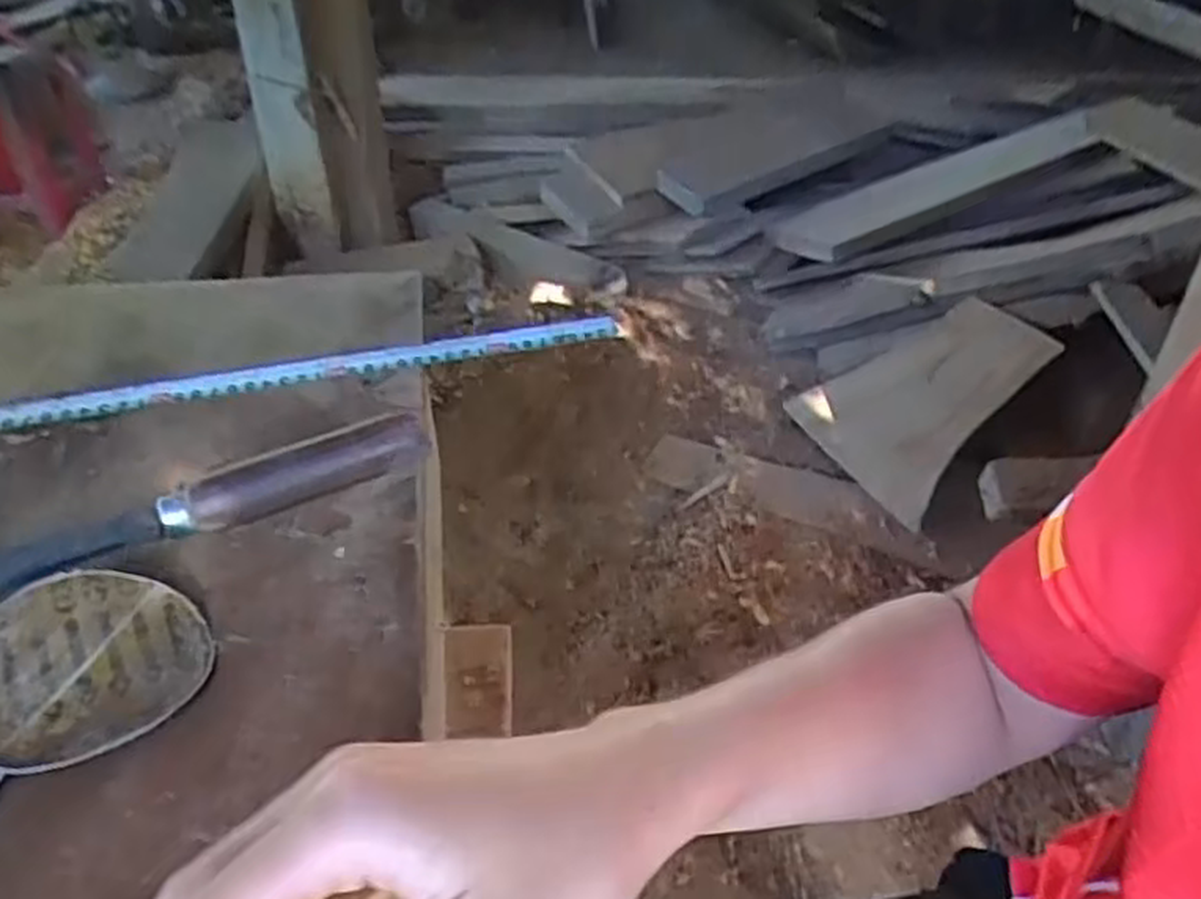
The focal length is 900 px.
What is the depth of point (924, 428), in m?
1.553
